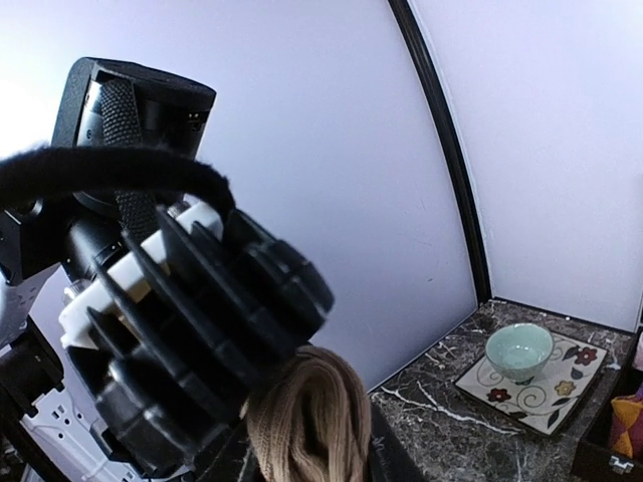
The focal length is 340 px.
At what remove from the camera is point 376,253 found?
25.62 inches

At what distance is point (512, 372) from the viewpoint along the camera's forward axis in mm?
436

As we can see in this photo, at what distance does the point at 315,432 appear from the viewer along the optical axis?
0.236 feet

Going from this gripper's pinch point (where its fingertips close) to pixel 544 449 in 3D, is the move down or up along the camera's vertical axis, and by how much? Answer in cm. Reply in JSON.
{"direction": "down", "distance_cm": 23.5}

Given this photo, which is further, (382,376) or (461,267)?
(461,267)

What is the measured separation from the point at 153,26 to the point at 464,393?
2.602ft

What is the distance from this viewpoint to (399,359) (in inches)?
27.61

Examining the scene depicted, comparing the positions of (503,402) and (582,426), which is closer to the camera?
(582,426)

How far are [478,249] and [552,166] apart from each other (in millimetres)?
287

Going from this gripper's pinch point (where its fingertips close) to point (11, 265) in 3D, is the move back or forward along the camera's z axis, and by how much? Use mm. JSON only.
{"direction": "forward", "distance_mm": 37}

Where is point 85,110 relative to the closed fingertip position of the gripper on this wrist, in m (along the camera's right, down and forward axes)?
(-0.093, -0.106, 0.020)

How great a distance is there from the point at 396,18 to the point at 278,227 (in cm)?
52.7

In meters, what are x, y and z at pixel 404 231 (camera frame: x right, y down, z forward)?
(0.185, -0.020, 0.675)

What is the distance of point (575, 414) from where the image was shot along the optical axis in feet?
1.182

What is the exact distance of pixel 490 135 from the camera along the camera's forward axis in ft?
1.960

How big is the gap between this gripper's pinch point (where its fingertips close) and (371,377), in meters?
0.637

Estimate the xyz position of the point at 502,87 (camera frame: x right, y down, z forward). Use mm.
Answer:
(350, -282, 522)

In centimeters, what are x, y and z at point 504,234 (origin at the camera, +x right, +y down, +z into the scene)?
(41.9, -1.5, 66.9)

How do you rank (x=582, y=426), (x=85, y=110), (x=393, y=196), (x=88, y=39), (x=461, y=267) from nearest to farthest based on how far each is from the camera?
(x=85, y=110), (x=582, y=426), (x=88, y=39), (x=393, y=196), (x=461, y=267)

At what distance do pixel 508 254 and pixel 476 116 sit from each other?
0.306m

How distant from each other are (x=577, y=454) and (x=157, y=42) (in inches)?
32.24

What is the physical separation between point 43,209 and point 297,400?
153 millimetres

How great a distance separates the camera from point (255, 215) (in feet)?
1.799

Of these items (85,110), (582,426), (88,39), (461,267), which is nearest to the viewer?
(85,110)

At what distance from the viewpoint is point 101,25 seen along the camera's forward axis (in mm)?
404

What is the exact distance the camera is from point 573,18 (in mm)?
338
